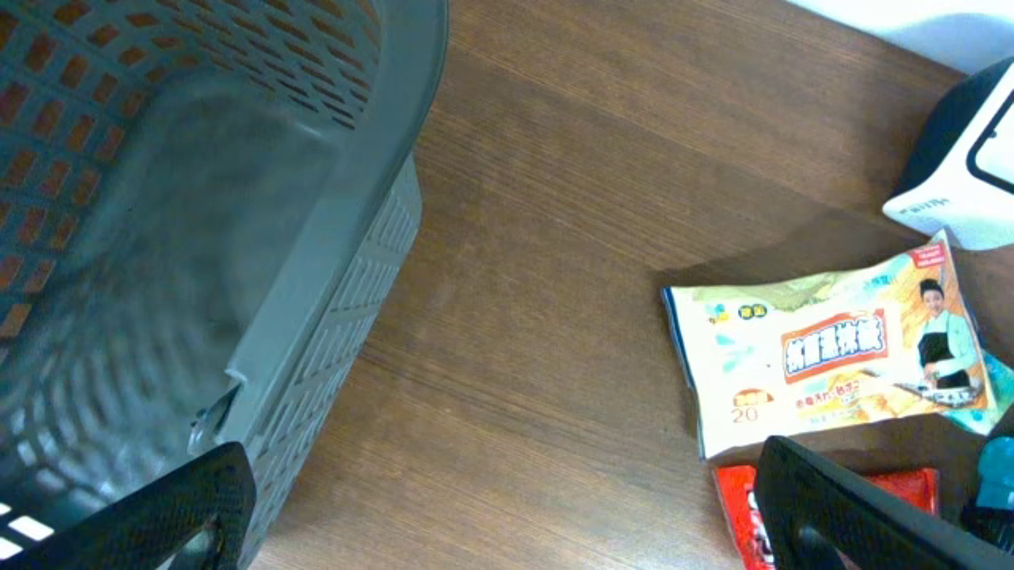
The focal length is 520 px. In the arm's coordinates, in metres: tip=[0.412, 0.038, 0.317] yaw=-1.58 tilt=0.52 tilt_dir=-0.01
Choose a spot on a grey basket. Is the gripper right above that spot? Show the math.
Grey basket: at (192, 190)
Where the gripper would land: (506, 353)
Gap right in the image ≈ -0.248 m
Gap up in the image ≈ 0.126 m
Image right, in the arm's axes = (cos(yaw), sin(yaw)) = (cos(-1.58), sin(-1.58)) = (-0.009, -1.000)
Image up, in the arm's axes = (-sin(yaw), cos(yaw)) = (1.000, -0.009)
Move = gap right · image right + gap up · image up = -0.248 · (-0.009, -1.000) + 0.126 · (1.000, -0.009) = (0.128, 0.247) m
New position = tip + move = (0.412, 0.038) + (0.128, 0.247) = (0.540, 0.285) m
Distance to move = √(0.128² + 0.247²) = 0.278 m
Lined up (within 0.02 m)? 0.278 ≥ 0.02, so no
